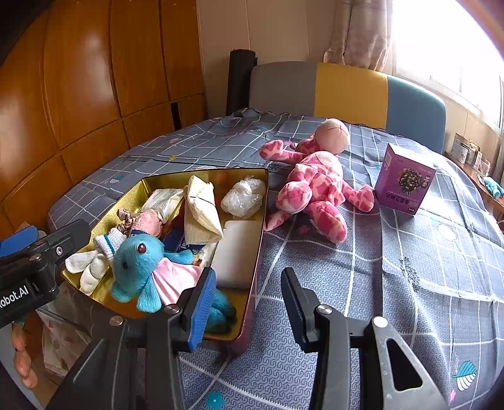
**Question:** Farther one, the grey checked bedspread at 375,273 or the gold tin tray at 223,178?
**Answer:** The gold tin tray.

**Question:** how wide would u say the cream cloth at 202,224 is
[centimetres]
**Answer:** 4.1 centimetres.

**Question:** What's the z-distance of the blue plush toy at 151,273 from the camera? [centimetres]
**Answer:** 17.4 centimetres.

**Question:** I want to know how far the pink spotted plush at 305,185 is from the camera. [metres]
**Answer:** 0.227 metres.

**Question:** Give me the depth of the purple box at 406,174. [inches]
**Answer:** 10.1 inches.

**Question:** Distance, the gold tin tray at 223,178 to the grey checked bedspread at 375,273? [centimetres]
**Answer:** 29.4 centimetres.

